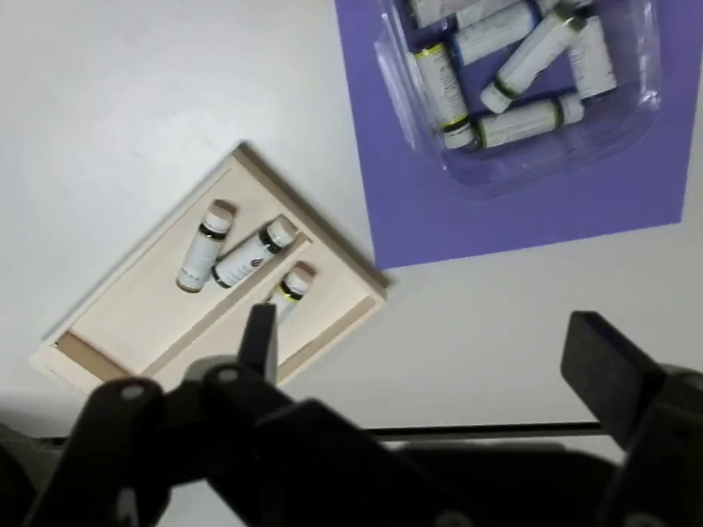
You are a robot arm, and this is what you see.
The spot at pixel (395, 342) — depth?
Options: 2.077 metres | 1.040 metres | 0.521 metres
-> 0.521 metres
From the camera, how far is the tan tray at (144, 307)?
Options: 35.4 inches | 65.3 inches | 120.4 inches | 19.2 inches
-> 19.2 inches
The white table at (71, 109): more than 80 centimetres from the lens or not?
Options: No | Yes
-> No
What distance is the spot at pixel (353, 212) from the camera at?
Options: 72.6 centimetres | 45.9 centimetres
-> 45.9 centimetres
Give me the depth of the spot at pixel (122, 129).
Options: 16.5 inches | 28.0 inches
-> 16.5 inches
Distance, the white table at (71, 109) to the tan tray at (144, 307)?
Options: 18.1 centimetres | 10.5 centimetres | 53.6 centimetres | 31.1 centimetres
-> 18.1 centimetres
